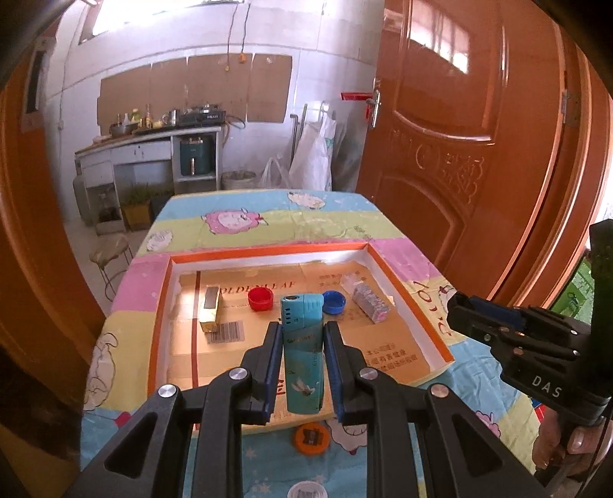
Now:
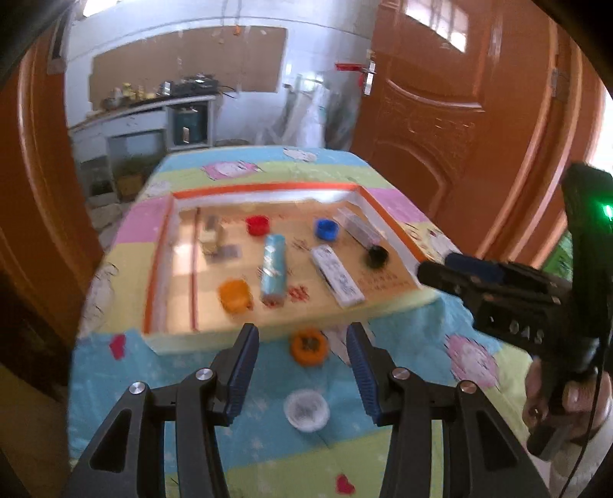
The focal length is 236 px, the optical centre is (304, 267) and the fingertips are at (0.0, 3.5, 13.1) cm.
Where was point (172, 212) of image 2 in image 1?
[171, 277]
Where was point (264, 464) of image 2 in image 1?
out of view
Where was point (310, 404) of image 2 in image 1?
[311, 489]
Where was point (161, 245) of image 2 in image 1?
[160, 316]
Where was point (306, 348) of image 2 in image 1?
[309, 442]
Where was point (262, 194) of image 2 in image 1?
[265, 258]
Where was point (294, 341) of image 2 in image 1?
[297, 434]
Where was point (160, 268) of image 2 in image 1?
[161, 344]
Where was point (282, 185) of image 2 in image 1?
[286, 248]
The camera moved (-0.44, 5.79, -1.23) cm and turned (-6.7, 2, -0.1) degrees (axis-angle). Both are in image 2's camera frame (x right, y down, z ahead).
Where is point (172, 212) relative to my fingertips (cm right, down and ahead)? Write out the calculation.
In image 1: (171, 277)
Lens distortion: too large to triangulate
Depth by eye ≈ 27.9 cm
Right of the camera ≈ -18.0 cm
Down from the camera ≈ -7.5 cm
From the fingertips = (right, down, depth) − fingertips = (-18.0, -7.5, 27.9) − (0.0, 3.5, 13.1) = (-18.0, -11.0, 14.8) cm
Is that point where the fingertips would close? no
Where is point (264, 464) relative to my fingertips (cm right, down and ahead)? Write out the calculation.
In image 1: out of view, so can't triangulate
Depth by eye ≈ 12.0 cm
Right of the camera ≈ -2.7 cm
Down from the camera ≈ 13.7 cm
From the fingertips = (right, down, depth) − fingertips = (-2.7, 13.7, 12.0) − (0.0, 3.5, 13.1) = (-2.7, 10.2, -1.1) cm
Is that point where the fingertips would close? no
